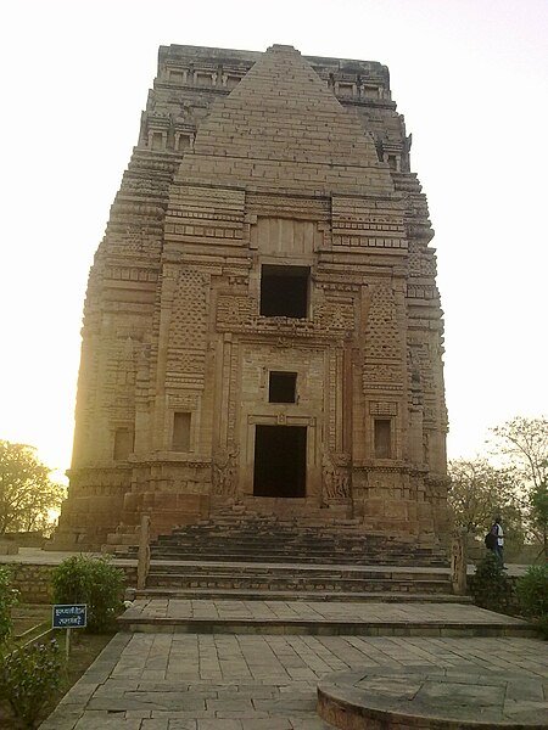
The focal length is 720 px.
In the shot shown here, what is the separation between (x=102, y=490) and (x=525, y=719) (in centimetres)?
1688

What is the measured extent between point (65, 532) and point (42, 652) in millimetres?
13786

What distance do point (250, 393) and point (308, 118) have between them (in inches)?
376

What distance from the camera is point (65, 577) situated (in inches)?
384

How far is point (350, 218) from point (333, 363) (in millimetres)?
4620

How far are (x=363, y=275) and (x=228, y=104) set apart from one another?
731cm

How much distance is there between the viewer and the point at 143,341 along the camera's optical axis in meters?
21.6

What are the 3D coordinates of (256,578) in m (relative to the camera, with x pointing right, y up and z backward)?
(-0.33, -4.02, -13.47)

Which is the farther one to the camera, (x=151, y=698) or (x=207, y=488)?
(x=207, y=488)

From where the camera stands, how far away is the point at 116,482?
66.8 ft

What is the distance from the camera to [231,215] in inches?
845

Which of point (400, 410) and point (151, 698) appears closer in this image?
point (151, 698)

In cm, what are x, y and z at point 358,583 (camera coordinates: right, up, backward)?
(163, -421, -1380)

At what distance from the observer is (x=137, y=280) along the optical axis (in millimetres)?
22125

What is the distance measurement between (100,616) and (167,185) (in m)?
16.7

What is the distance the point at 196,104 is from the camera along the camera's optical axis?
88.3ft

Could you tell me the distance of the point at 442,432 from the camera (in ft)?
73.1

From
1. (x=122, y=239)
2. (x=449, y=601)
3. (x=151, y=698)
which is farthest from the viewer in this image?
(x=122, y=239)

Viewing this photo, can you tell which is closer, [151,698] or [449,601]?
[151,698]

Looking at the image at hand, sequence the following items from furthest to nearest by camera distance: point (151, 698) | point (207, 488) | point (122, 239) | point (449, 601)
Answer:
point (122, 239) → point (207, 488) → point (449, 601) → point (151, 698)

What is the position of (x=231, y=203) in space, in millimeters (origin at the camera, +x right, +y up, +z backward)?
(-1265, 4857, -21562)

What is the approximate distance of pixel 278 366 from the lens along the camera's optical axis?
815 inches

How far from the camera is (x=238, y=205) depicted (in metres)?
21.6
